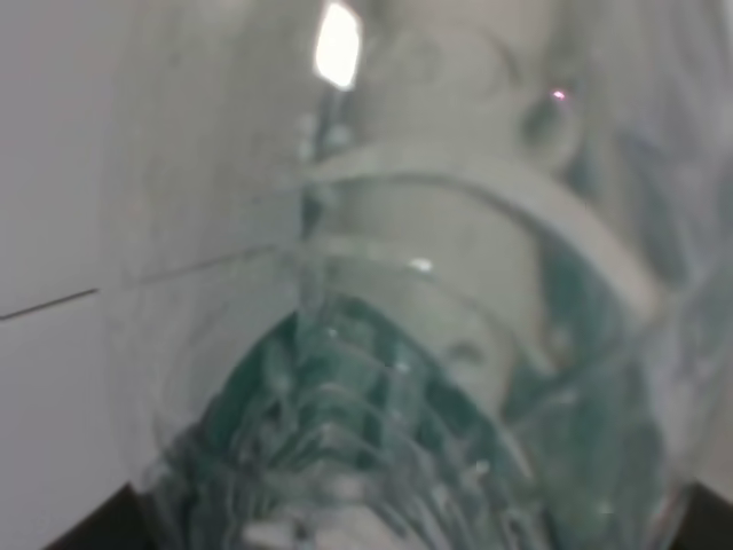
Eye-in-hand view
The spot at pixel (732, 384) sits 26.5 cm from the camera.
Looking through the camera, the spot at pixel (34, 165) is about 33.2 cm away.
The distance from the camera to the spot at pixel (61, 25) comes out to 32.6 cm.
